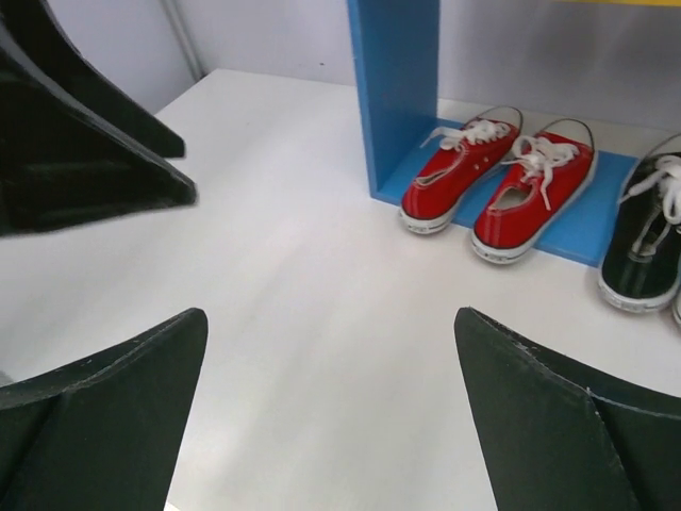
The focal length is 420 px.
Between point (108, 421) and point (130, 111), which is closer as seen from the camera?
point (108, 421)

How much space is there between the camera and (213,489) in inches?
14.48

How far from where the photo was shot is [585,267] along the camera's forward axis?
1.509ft

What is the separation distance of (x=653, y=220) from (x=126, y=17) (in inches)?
36.82

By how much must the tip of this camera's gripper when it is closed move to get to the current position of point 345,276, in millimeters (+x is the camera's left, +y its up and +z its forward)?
(-10, 0, 354)

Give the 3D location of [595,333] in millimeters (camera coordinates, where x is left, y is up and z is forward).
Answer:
(-252, -74, 409)

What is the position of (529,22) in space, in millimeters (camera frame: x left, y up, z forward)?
(-266, 333, 581)

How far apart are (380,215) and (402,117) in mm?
136

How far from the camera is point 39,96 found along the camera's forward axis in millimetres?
165

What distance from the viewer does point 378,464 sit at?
1.185 feet

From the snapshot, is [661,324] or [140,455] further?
[661,324]

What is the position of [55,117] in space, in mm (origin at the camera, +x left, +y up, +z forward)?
(118, 59, 170)

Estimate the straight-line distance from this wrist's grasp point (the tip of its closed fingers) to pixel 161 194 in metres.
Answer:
0.112

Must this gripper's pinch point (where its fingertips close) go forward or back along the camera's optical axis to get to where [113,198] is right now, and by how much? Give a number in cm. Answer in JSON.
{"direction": "forward", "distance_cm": 4.4}

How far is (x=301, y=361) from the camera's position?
0.436 metres

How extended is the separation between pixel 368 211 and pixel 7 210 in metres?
0.436

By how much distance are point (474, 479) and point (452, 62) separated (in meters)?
0.607

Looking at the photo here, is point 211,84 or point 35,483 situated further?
point 211,84

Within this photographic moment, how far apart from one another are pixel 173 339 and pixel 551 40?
0.667 meters

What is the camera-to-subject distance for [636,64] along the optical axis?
55.2cm

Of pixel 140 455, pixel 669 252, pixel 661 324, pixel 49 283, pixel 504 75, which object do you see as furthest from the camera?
pixel 504 75

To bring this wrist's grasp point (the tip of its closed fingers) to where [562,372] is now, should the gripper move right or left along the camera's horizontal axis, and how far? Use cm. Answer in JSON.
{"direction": "right", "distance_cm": 5.2}

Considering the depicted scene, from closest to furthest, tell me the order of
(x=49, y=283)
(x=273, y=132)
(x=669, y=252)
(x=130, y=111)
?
1. (x=130, y=111)
2. (x=669, y=252)
3. (x=49, y=283)
4. (x=273, y=132)

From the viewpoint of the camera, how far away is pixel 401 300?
1.536 ft

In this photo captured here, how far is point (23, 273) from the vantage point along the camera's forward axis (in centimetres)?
59.0

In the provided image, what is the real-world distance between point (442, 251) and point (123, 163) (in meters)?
0.387

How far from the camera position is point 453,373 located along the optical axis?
0.405m
